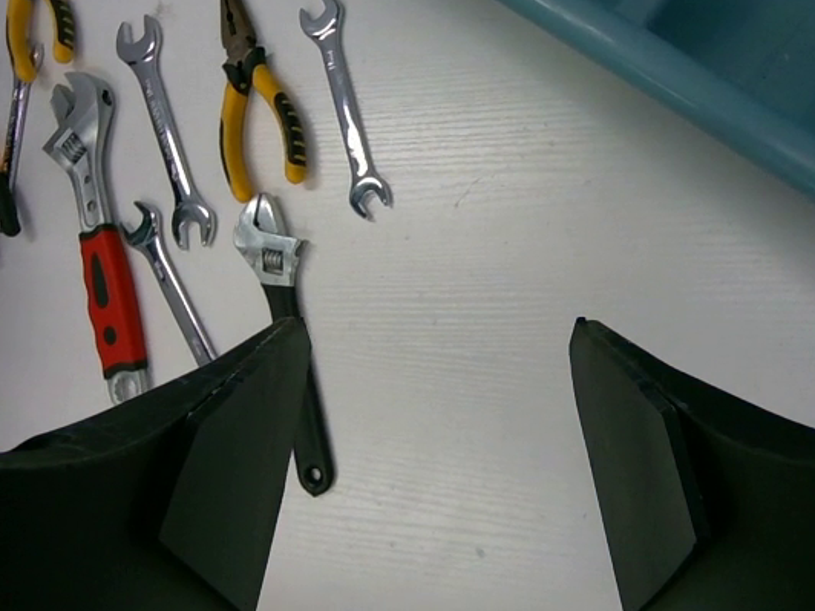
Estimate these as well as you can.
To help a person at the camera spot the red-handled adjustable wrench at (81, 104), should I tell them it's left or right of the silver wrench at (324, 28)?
left

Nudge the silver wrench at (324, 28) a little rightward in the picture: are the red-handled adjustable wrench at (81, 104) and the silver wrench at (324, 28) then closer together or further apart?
further apart

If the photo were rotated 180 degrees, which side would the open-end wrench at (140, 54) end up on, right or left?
right

